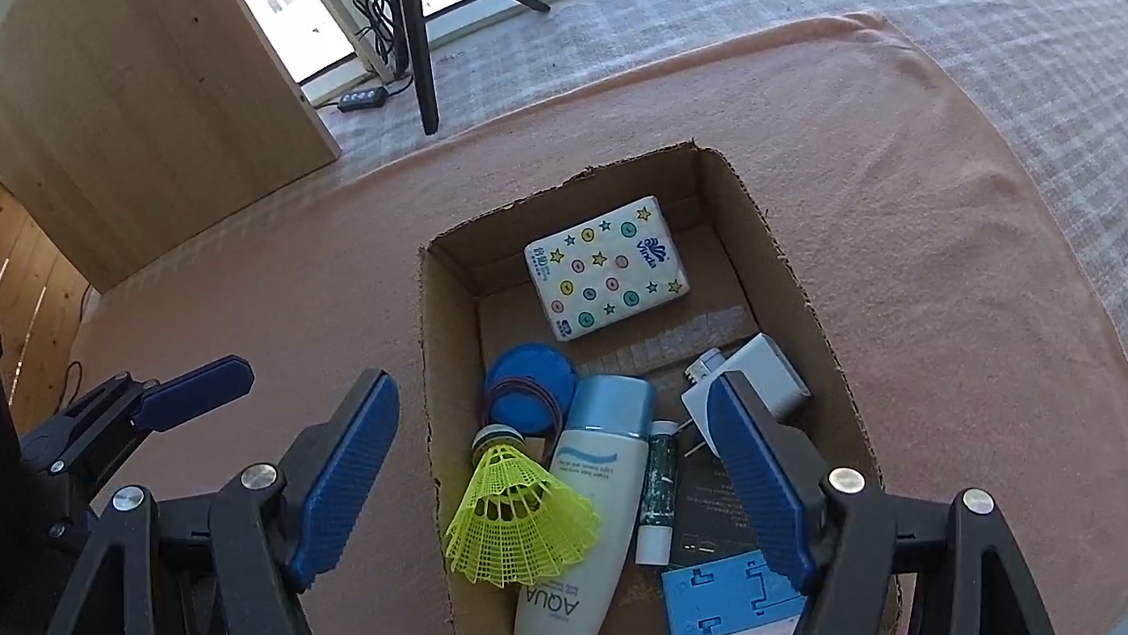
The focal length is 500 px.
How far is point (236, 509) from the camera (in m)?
0.061
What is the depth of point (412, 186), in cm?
40.6
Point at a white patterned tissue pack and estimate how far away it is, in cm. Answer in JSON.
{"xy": [613, 265], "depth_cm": 25.2}
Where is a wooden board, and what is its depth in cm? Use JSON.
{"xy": [133, 105], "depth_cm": 38.5}
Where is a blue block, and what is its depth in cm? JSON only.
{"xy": [734, 594], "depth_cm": 16.6}
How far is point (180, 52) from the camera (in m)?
0.363
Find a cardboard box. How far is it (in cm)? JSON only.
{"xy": [483, 309], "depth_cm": 30.7}
